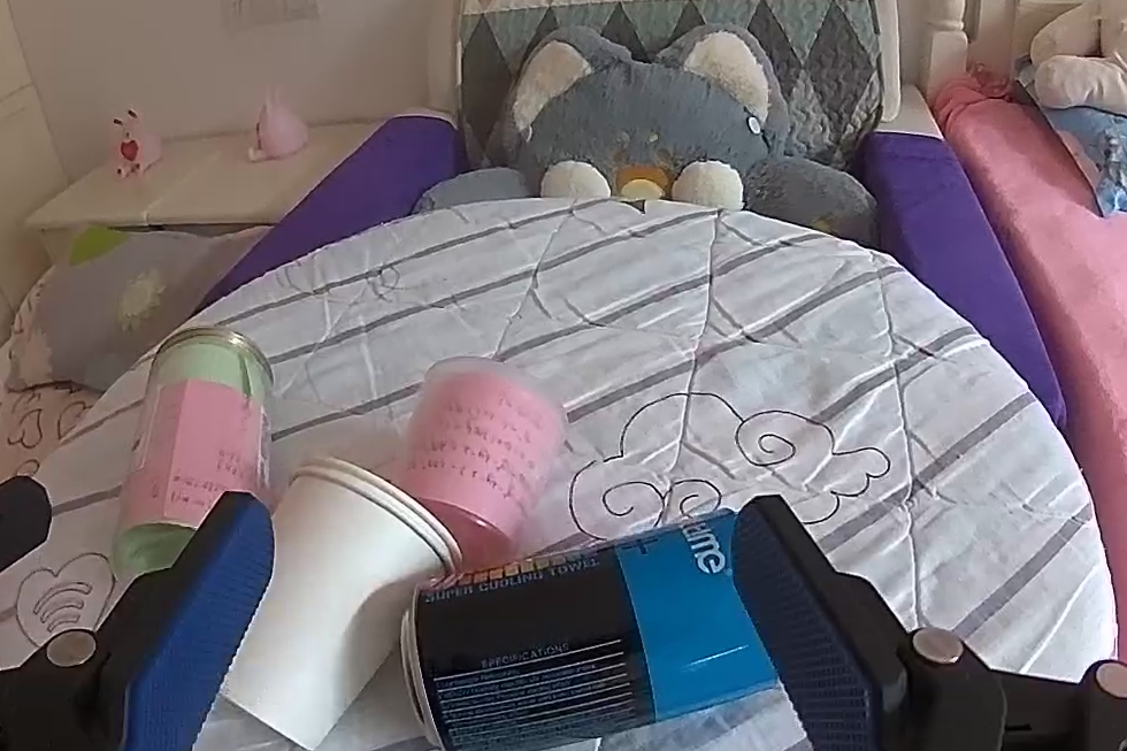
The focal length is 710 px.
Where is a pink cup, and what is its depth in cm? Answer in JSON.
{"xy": [483, 433], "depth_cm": 27.1}
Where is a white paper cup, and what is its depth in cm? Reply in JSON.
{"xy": [354, 546], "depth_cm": 22.7}
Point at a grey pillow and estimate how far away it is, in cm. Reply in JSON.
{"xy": [86, 323], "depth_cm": 113.1}
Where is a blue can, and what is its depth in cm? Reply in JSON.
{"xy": [546, 650], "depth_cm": 18.9}
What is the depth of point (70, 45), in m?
1.587
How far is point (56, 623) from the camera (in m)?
0.266
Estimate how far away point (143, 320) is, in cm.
108.8
